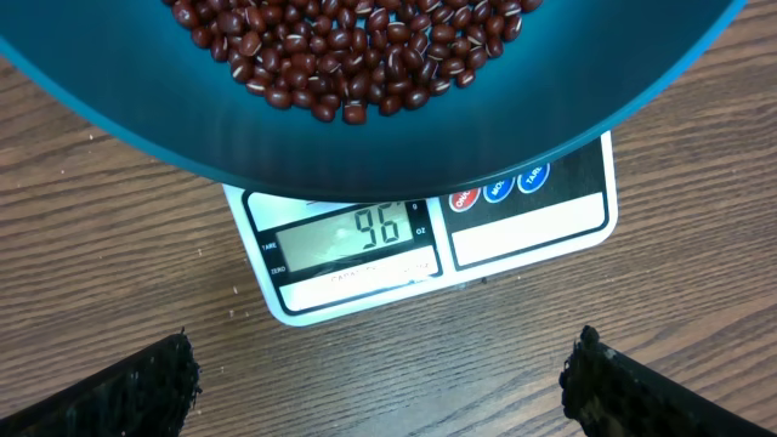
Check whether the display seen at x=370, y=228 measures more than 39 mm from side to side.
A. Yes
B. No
B
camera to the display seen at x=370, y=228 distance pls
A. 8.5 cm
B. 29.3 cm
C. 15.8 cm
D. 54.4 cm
C
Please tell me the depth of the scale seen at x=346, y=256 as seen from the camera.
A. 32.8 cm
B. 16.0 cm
B
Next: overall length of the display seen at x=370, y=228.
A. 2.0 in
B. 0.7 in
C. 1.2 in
A
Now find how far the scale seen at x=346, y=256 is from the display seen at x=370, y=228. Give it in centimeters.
1.5 cm
